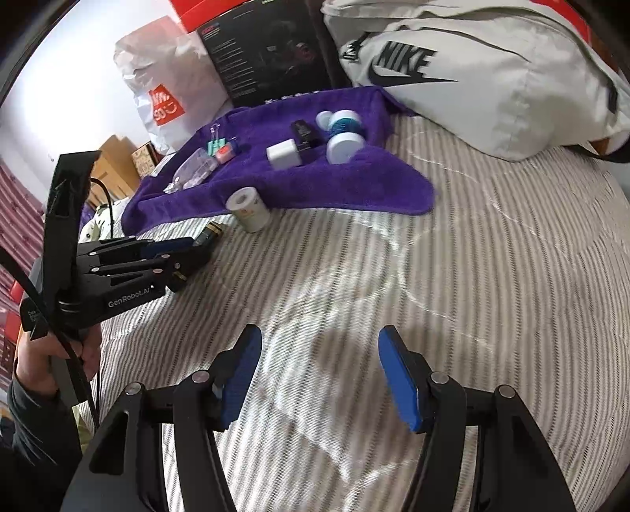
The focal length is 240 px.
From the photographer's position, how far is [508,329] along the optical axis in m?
0.11

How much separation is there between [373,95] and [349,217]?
0.19 meters

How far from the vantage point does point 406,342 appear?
0.426 ft

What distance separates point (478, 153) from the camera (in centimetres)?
19.5

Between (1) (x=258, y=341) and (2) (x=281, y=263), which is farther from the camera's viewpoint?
(2) (x=281, y=263)

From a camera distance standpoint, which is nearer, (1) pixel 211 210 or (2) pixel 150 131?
(1) pixel 211 210

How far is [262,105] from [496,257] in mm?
380

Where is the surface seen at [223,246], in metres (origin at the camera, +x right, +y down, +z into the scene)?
(-0.091, -0.020, 0.216)

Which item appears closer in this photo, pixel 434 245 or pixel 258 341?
pixel 258 341

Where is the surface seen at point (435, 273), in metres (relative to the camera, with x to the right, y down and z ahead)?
(0.076, 0.004, 0.146)

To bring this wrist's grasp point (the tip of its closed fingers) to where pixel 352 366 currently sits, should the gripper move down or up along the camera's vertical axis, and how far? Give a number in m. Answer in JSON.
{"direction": "down", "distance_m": 0.021}

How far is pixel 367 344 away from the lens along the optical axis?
136 millimetres

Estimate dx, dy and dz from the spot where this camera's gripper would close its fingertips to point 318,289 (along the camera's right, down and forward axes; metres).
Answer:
(-0.003, -0.021, 0.036)

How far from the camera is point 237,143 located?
0.33 meters

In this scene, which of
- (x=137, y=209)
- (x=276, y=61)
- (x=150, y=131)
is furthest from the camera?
(x=150, y=131)

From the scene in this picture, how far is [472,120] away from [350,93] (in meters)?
0.18

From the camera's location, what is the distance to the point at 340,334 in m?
0.14

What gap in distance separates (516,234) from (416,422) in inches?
6.41

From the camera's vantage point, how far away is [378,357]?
13.0 cm

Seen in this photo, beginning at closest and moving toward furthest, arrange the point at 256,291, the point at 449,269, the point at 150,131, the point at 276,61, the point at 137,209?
the point at 449,269
the point at 256,291
the point at 137,209
the point at 276,61
the point at 150,131

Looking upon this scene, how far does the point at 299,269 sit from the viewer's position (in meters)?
0.18

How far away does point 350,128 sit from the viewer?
199 mm

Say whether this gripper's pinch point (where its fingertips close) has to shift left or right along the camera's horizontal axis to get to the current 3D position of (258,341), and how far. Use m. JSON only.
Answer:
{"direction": "left", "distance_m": 0.031}

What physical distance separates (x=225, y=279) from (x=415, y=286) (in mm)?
149

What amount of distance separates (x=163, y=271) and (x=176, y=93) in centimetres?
38.3

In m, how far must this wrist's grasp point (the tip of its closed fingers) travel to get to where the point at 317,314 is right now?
0.03

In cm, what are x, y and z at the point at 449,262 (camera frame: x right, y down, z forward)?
(8.7, -0.4, 14.7)
